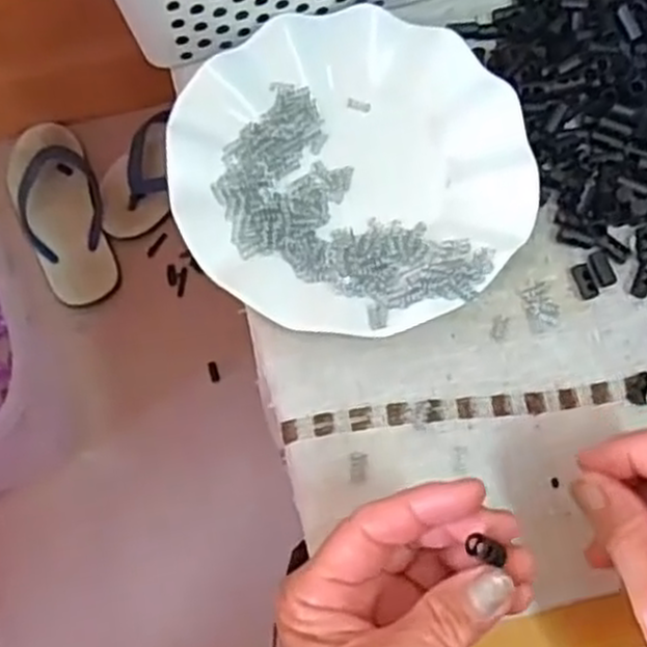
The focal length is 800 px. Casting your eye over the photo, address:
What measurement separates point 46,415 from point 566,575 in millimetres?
640

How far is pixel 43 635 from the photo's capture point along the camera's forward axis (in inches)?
33.08

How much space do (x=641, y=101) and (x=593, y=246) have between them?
8.2 centimetres

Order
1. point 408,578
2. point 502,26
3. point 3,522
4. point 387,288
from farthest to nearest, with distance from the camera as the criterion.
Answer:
point 3,522 > point 502,26 > point 387,288 > point 408,578

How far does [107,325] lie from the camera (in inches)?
36.05

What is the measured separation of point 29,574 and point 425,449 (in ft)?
2.007

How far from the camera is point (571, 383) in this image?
39.8cm

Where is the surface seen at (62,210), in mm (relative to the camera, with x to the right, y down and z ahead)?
(-299, -130, 933)

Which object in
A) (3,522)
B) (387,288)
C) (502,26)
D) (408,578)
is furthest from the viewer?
(3,522)

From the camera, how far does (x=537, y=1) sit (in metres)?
0.450

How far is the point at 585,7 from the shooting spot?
1.405 ft

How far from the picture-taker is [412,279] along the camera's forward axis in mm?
392

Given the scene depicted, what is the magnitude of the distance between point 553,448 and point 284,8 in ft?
0.881

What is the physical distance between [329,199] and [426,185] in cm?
5.3

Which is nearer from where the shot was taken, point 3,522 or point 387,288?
point 387,288

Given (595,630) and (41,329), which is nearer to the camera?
(595,630)

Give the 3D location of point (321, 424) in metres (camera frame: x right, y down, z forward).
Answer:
(-0.001, 0.049, 0.393)

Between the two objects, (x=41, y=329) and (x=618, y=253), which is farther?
(x=41, y=329)

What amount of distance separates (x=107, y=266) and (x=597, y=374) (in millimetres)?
657

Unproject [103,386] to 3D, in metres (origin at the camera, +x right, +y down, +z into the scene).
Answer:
(-0.244, 0.070, 0.906)

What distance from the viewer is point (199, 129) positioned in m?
0.423

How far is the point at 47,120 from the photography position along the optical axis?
0.982 metres

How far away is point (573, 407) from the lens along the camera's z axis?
1.298 feet
